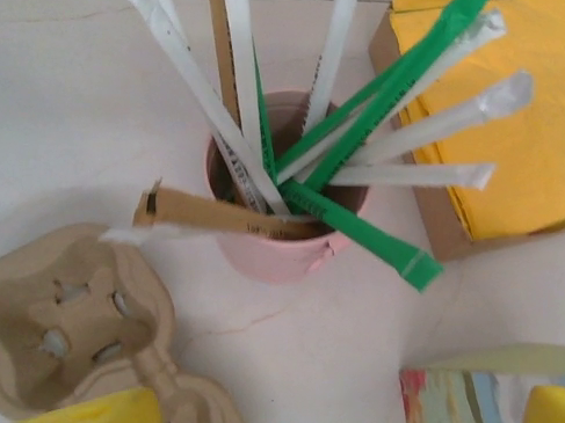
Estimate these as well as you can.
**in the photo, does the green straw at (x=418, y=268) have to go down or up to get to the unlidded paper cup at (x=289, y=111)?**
up

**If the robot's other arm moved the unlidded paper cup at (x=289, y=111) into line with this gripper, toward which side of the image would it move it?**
right

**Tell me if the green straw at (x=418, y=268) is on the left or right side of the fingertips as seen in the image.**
right

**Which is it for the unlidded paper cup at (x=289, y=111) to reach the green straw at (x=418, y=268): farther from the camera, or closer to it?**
closer

